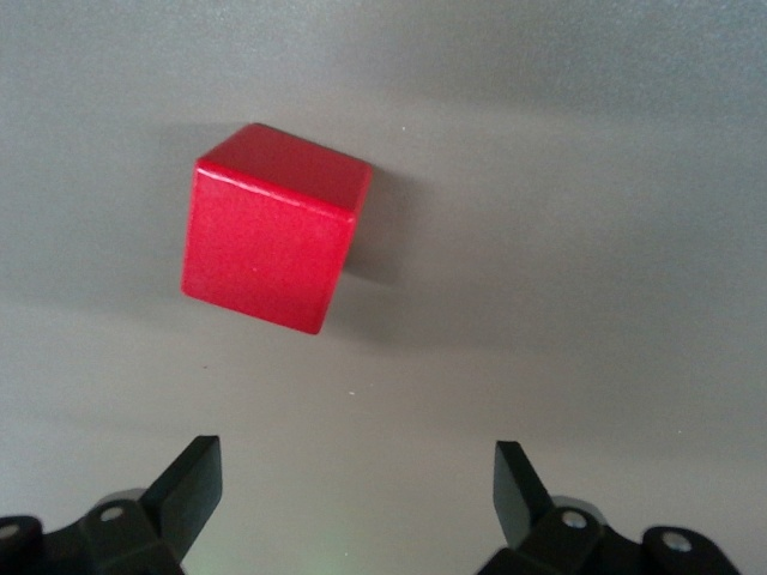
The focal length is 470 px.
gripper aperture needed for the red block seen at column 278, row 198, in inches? 2.1
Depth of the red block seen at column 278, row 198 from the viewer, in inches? 5.7
